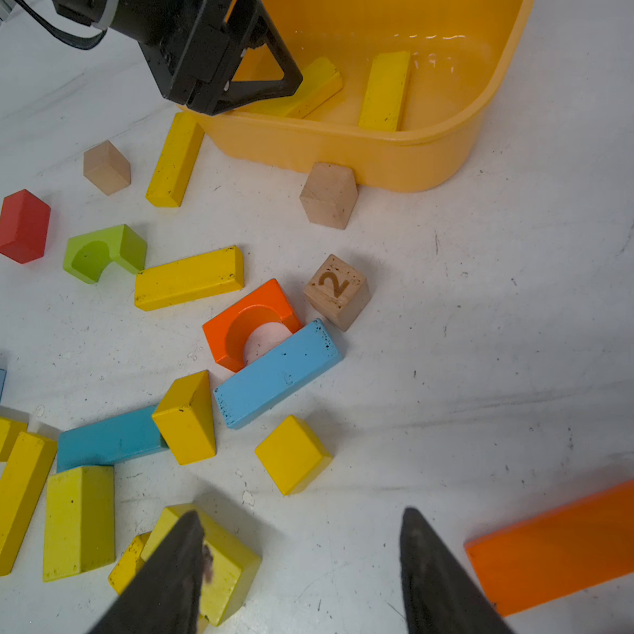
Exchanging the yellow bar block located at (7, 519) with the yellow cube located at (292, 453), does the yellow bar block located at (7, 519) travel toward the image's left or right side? Right.
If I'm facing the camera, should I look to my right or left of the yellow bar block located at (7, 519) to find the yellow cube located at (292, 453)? Left.
